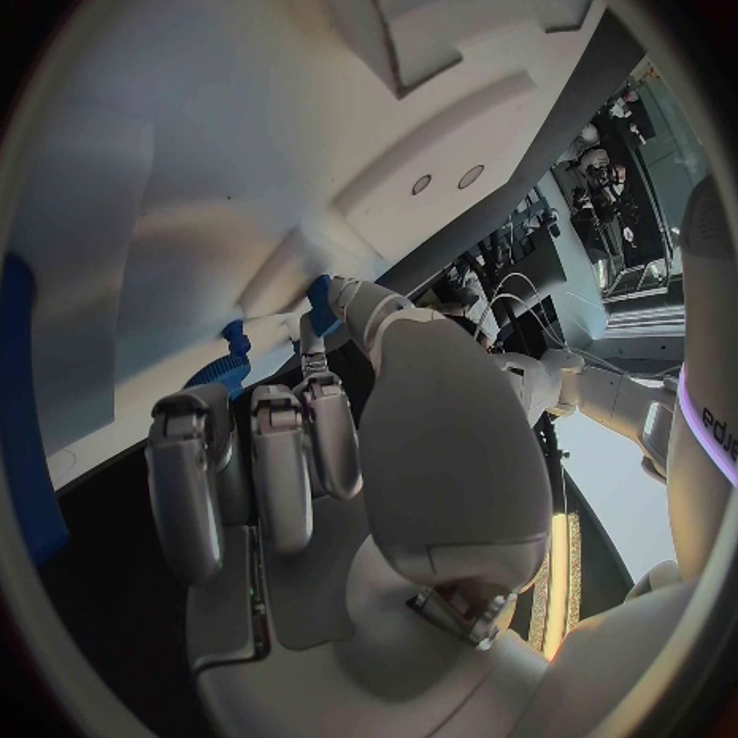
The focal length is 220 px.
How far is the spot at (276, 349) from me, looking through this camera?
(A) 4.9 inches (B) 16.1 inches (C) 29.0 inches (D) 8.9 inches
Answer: D
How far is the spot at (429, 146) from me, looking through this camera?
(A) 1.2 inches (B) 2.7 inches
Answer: B
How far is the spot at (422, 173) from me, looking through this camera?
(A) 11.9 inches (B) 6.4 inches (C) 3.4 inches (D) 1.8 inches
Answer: C
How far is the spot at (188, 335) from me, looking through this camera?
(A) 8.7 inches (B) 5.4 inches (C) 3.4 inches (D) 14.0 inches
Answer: C
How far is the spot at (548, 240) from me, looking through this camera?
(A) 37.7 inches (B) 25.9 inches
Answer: A
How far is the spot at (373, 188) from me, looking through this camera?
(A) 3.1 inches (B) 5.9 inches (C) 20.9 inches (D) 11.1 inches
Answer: A
